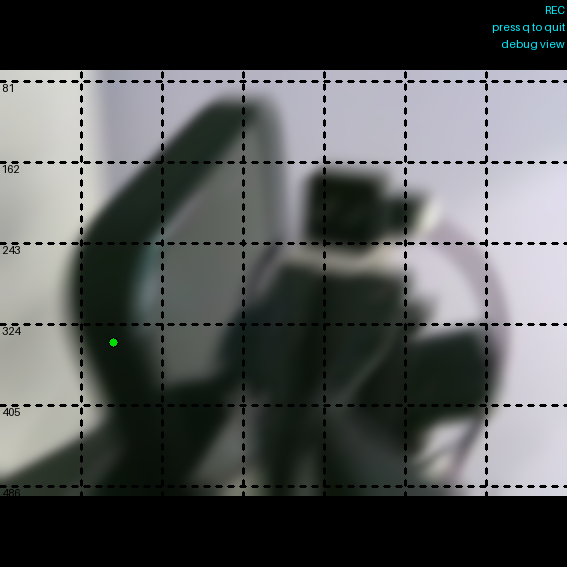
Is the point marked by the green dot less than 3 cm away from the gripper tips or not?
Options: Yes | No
No
